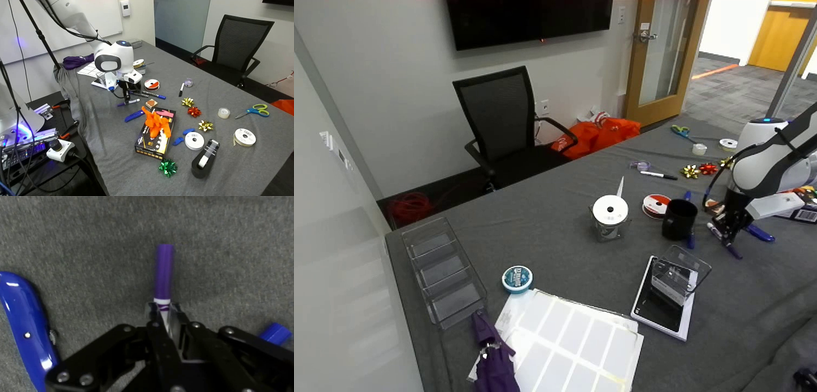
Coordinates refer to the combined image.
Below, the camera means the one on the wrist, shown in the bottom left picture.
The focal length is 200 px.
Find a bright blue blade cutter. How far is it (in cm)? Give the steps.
Position in the image: (24, 321)
Opposite edges: (13, 335), (48, 321)
Apparent size = sqrt((48 - 13)^2 + (335 - 321)^2) = 38 px
True size ≈ 3.1 cm
Distance from the camera = focal length * true size / apparent size = 200 * 3.1 / 38 = 16.3 cm
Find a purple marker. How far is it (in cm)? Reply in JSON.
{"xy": [164, 272], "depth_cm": 16.6}
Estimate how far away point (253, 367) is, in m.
0.108
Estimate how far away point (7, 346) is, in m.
0.190
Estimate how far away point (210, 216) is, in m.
0.166
